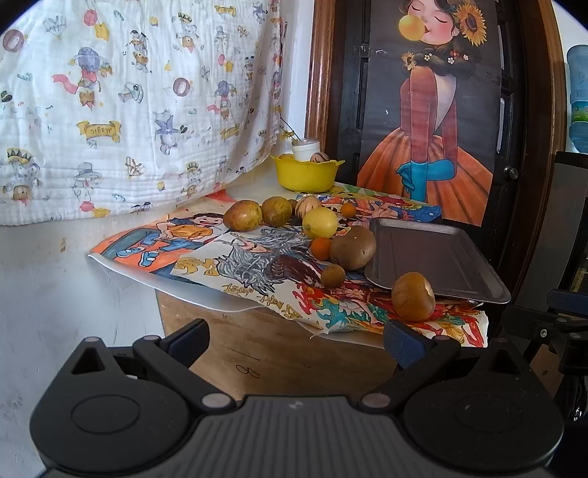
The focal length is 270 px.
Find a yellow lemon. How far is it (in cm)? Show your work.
Pixel: (319, 223)
Opposite edges: (302, 223), (337, 221)
Apparent size = √((337 - 302)² + (223 - 221)²) = 35 px
Real size ≈ 5.7 cm
Depth = focal length × real size / apparent size = 270 × 5.7 / 35 = 44.0 cm
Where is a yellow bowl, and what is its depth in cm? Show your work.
Pixel: (298, 176)
Opposite edges: (276, 171), (334, 178)
Apparent size = √((334 - 276)² + (178 - 171)²) = 58 px
Real size ≈ 16.8 cm
Depth = focal length × real size / apparent size = 270 × 16.8 / 58 = 78.2 cm
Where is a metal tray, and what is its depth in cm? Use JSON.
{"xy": [437, 251], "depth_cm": 43.5}
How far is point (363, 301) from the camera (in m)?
0.285
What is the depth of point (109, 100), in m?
0.257
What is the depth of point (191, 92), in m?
0.384
